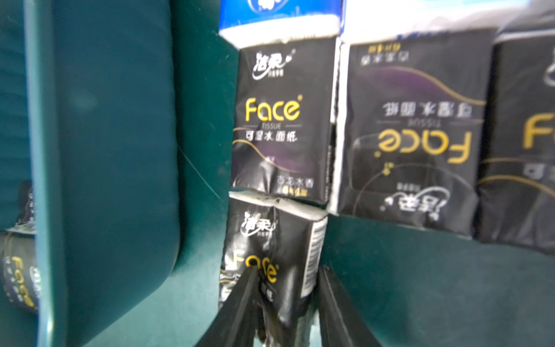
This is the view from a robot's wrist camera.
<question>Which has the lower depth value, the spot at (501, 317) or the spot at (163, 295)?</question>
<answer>the spot at (501, 317)</answer>
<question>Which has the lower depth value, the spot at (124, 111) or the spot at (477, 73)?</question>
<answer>the spot at (477, 73)</answer>
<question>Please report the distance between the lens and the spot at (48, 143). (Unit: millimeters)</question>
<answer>roughly 62 mm</answer>
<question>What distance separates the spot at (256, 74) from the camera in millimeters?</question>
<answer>roughly 86 mm</answer>
